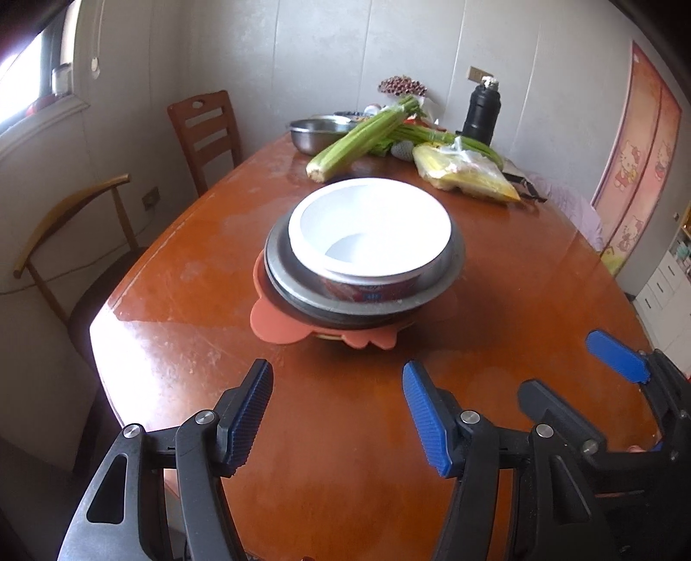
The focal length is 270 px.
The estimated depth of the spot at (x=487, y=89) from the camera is 20.6 in.
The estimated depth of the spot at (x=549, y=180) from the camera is 38.3 in.
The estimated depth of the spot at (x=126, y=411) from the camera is 5.5 in.
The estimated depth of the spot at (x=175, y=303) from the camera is 8.5 in.
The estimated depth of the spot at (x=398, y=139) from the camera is 20.4 in.
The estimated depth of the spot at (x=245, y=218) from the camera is 12.7 in.
